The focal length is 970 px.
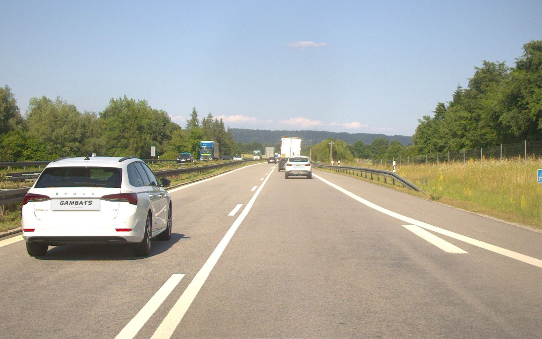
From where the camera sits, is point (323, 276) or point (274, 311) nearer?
point (274, 311)

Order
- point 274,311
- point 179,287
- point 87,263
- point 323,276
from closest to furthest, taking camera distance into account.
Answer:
point 274,311 < point 179,287 < point 323,276 < point 87,263

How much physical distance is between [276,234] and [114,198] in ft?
23.1

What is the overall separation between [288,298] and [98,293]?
7.24 feet

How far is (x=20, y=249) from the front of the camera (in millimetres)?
11130

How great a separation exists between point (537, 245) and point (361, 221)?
19.9ft

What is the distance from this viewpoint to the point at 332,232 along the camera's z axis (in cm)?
1884

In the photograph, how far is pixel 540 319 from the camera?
29.8 ft

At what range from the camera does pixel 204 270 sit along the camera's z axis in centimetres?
1268

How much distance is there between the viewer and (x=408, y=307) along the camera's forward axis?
31.7ft

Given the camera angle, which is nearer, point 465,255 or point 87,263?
point 87,263

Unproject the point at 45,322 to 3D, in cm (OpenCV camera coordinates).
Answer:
(-203, 141, 876)

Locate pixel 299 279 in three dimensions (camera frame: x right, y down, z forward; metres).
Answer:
(0.37, 1.39, 11.89)

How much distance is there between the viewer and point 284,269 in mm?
12792

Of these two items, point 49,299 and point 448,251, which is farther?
point 448,251

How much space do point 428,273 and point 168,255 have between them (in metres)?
4.12

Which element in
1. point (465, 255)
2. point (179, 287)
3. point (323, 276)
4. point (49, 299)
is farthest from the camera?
point (465, 255)

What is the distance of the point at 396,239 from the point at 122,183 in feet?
24.0

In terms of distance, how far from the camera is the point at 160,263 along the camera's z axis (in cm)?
1350

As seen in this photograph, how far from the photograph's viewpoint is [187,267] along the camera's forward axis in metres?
13.0

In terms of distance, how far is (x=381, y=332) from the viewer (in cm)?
843

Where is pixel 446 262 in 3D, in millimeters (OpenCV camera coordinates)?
(2529, 1364, 13793)

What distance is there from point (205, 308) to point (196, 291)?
1162mm
